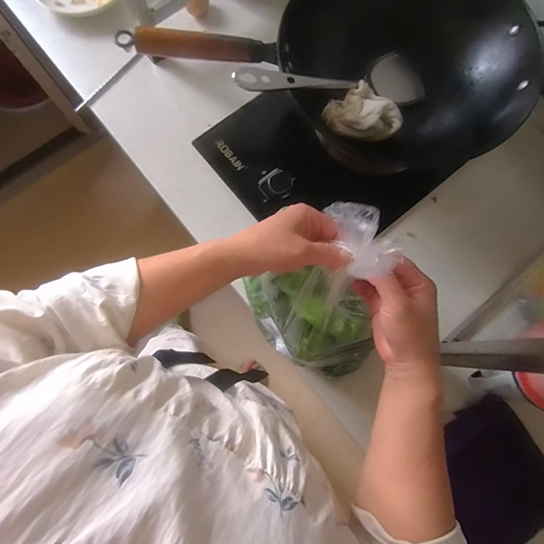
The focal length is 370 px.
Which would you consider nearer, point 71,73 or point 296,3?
point 296,3

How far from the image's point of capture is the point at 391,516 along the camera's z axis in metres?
0.311

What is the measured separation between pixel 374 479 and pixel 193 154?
1.688 ft

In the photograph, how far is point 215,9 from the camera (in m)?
0.673

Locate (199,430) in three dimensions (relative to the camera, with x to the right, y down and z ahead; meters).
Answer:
(-0.050, 0.110, 0.257)

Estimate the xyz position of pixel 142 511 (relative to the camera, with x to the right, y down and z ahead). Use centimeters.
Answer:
(-6.4, 11.9, 18.4)

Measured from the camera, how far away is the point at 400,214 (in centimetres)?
59.3

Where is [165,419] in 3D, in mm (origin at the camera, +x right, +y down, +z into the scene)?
(-70, 97, 244)

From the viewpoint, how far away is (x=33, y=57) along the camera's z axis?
0.988 meters

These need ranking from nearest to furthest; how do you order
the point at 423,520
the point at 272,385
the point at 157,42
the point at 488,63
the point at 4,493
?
the point at 4,493 < the point at 423,520 < the point at 157,42 < the point at 488,63 < the point at 272,385

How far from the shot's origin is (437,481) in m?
0.314

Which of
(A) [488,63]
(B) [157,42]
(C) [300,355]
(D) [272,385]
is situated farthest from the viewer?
(D) [272,385]

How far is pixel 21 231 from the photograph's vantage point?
55.78 inches

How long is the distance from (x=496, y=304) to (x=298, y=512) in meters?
0.388

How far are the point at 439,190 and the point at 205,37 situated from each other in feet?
1.370

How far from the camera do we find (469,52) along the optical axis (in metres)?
0.541

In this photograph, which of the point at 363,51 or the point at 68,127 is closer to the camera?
the point at 363,51

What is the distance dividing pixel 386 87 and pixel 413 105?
5.0 cm

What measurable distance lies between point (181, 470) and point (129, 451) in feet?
0.105

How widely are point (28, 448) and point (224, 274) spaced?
0.643ft

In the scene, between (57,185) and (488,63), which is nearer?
(488,63)

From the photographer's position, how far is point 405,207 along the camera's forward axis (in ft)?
1.940

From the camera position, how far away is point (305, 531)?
230 millimetres
